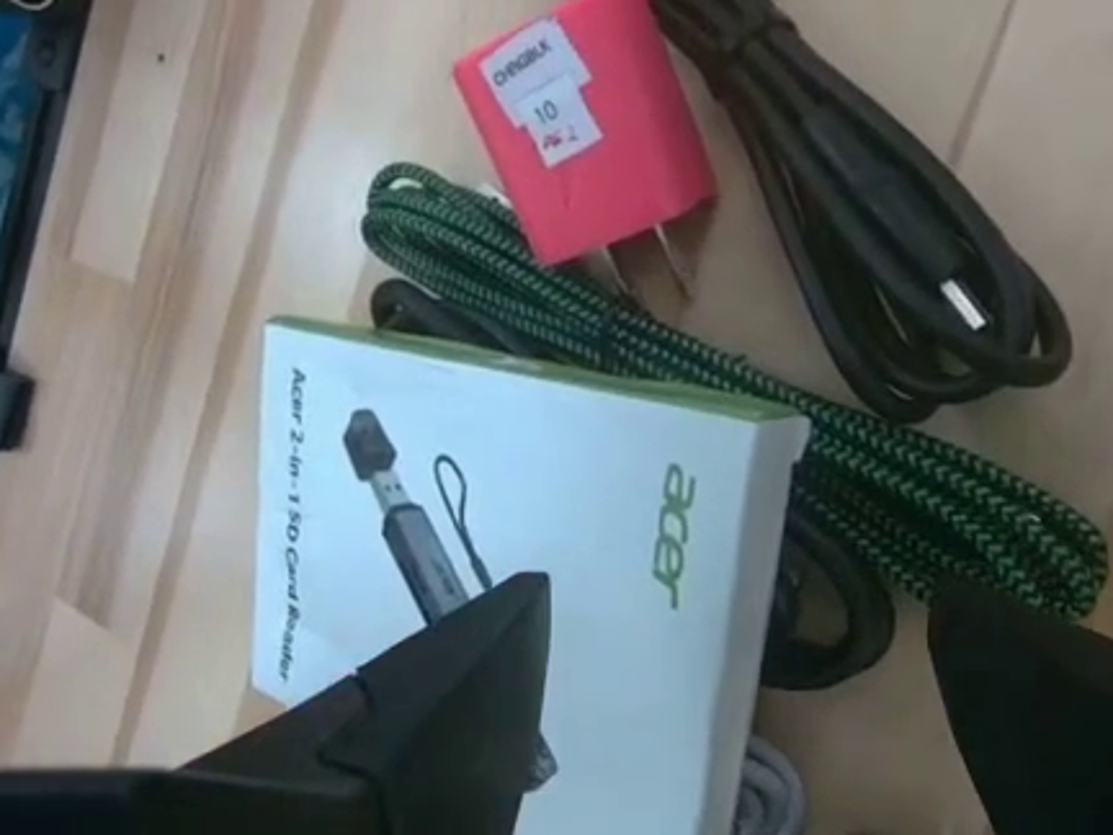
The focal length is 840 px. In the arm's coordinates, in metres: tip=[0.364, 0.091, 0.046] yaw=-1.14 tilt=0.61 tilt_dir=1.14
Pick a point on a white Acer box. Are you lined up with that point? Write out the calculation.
White Acer box: pixel (635, 648)
Going straight down, the gripper lands at: (772, 595)
Error right in the picture ~ -0.022 m
Error up in the picture ~ -0.009 m
Picture right, in the arm's axes = (cos(yaw), sin(yaw)) = (cos(-1.14), sin(-1.14)) = (0.418, -0.909)
Picture up, in the arm's axes = (-sin(yaw), cos(yaw)) = (0.909, 0.418)
Move = error right * picture right + error up * picture up = -0.022 * (0.418, -0.909) + (-0.009) * (0.909, 0.418) = (-0.017, 0.016) m
Goal = tip + move = (0.364, 0.091) + (-0.017, 0.016) = (0.347, 0.107) m
Length of the move = sqrt((-0.017)**2 + 0.016**2) = 0.023 m
Lined up (within 0.02 m)? 0.023 >= 0.02, so no
